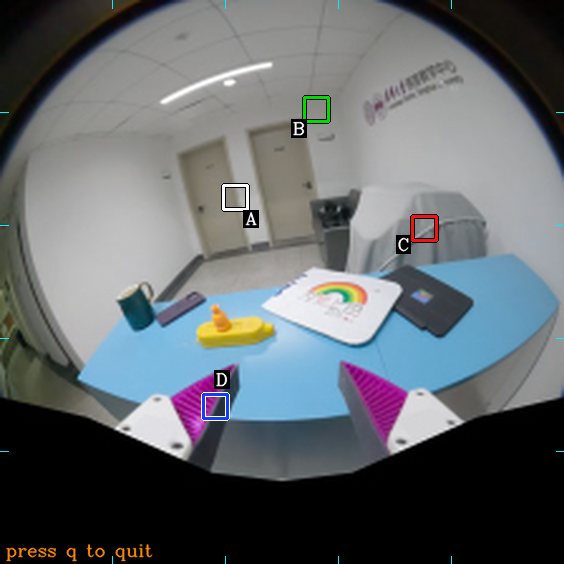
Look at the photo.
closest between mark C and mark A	mark C
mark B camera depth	2.7m
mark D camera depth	0.1m
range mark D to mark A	3.8m
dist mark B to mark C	3.3m
